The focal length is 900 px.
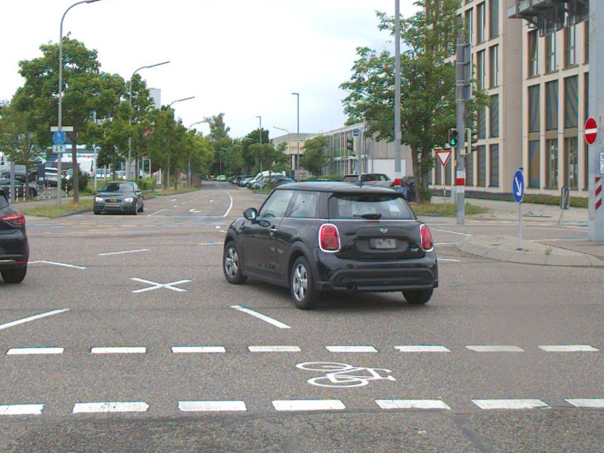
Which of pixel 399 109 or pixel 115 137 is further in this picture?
pixel 115 137

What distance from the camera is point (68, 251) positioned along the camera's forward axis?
17010 mm

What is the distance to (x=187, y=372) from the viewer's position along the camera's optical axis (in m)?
7.06

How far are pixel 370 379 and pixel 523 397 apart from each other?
3.74ft

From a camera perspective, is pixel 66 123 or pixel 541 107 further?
pixel 541 107

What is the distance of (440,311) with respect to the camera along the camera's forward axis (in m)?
10.4

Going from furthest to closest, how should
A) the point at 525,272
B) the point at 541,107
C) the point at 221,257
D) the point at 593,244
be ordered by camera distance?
the point at 541,107 → the point at 593,244 → the point at 221,257 → the point at 525,272

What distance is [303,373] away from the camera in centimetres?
716

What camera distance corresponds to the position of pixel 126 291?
11727 millimetres

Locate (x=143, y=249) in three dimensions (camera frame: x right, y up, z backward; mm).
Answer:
(-3127, -427, -17634)

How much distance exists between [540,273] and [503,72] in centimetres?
5369

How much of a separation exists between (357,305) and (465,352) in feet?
9.04

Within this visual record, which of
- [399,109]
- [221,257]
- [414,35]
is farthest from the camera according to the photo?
[414,35]

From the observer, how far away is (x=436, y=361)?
7847 mm

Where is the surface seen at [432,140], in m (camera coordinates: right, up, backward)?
(6.49, 4.11, -45.12)

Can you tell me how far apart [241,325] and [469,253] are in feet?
29.8

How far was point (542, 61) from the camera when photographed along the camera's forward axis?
58.7 meters

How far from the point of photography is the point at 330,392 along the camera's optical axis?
6597 millimetres

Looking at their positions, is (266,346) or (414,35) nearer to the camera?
(266,346)

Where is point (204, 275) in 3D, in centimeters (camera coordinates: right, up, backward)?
(-147, -71, -1355)

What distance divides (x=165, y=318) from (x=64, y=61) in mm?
35225

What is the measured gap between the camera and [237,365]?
293 inches

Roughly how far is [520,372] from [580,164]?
48.7 meters
